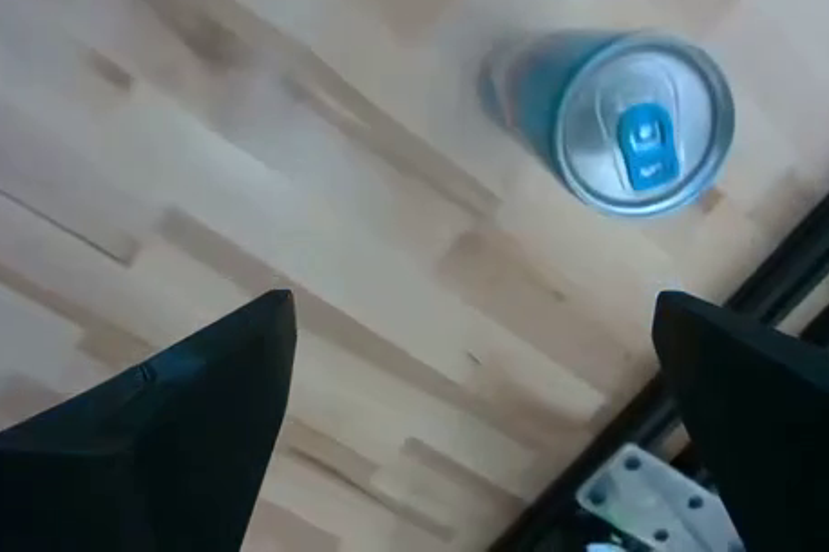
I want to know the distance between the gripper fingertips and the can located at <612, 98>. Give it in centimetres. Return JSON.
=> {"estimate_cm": 8.6}
